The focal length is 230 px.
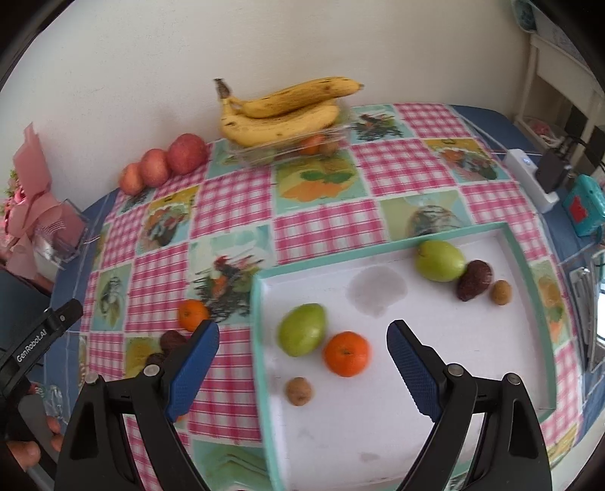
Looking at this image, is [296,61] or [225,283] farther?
[296,61]

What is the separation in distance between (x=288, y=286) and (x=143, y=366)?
224 mm

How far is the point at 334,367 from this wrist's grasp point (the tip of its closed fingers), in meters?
0.069

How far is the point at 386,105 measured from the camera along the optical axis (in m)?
0.357

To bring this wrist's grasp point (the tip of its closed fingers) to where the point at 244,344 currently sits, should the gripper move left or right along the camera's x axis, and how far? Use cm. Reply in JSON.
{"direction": "left", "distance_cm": 6.0}

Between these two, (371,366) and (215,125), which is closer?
(371,366)

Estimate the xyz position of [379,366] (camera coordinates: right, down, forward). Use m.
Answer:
(0.070, 0.096, 0.184)

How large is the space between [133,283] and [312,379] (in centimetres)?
29.6

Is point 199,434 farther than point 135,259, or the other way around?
point 135,259

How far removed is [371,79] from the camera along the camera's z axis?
324 mm

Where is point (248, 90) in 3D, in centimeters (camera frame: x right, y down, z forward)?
(-9.6, -30.9, 33.4)

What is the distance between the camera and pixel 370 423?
0.528 ft

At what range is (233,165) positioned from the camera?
359mm

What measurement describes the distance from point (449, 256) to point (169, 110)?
1.690 feet

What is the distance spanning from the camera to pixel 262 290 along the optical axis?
232 millimetres

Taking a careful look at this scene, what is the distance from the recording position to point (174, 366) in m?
0.071

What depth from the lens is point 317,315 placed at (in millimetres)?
190

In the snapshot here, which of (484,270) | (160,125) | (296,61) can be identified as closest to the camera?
(484,270)

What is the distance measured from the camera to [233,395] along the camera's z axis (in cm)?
19.8

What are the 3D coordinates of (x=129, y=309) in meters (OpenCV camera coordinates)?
(-0.256, 0.074, 0.270)

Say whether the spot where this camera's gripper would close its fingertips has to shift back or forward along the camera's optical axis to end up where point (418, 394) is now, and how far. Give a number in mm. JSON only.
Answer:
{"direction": "back", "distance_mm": 58}

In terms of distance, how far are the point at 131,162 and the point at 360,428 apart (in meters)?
0.648

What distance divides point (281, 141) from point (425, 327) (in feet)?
0.887

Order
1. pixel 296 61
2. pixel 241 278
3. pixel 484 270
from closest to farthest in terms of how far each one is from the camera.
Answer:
pixel 484 270 → pixel 241 278 → pixel 296 61

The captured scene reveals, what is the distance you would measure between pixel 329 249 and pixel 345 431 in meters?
0.187

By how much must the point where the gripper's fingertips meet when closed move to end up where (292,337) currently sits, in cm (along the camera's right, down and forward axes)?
(-0.9, 2.6, 5.2)

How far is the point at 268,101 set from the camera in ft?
0.890
